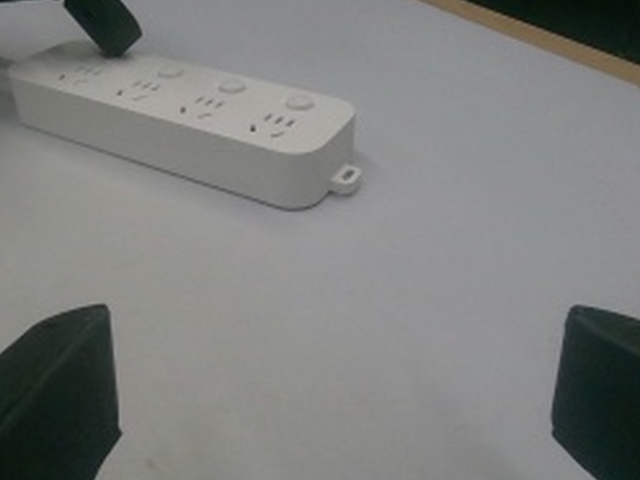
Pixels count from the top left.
The length of the power strip is about 0.195 metres.
A straight line from the power strip near (249, 135) to the round button near (298, 101) would be 0.042 metres long.
Measured from the camera, the round button near (298, 101) is 0.290 metres away.
